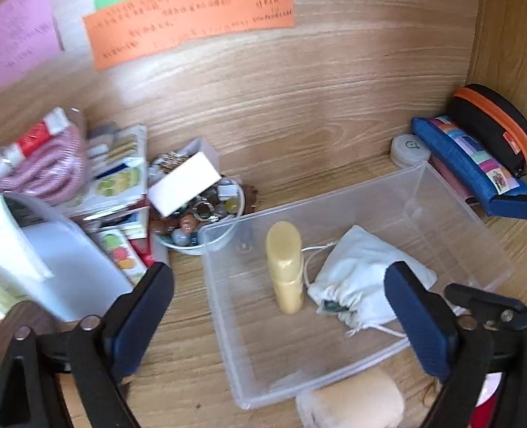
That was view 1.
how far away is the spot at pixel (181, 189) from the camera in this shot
25.5 centimeters
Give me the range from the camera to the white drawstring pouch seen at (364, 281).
22.3 centimeters
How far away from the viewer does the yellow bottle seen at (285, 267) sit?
18.4 centimeters
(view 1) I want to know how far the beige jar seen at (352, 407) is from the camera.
14.7 centimeters
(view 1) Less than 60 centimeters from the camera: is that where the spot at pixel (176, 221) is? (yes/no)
Yes
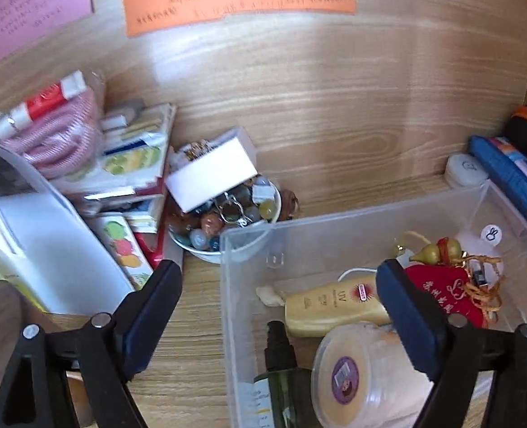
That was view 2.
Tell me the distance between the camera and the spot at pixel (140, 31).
18.3 centimeters
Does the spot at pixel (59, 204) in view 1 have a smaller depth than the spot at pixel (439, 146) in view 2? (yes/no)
Yes
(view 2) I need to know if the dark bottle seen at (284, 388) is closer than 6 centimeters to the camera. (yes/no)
No
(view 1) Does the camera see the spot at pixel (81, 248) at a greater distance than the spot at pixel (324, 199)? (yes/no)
No
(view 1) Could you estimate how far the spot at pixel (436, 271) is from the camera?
26.2 centimeters
